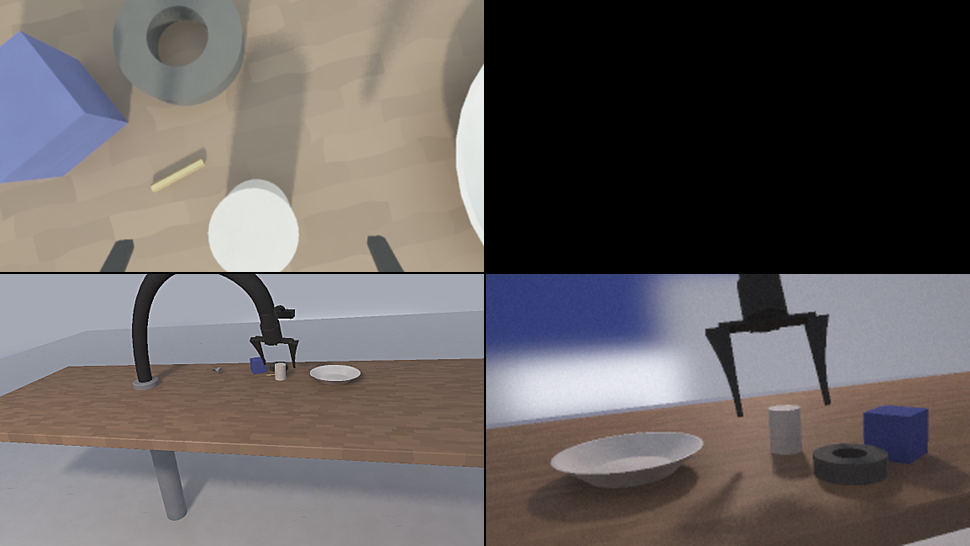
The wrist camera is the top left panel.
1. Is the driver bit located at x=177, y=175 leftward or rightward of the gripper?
The driver bit located at x=177, y=175? left.
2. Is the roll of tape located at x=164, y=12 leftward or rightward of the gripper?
The roll of tape located at x=164, y=12? left.
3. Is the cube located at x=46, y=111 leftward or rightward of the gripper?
The cube located at x=46, y=111? left.
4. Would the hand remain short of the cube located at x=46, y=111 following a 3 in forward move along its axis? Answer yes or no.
No
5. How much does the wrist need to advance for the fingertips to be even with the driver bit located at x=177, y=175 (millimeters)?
Something like 50 mm.
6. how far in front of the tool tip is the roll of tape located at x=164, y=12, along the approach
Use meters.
0.08 m from the fingertips.
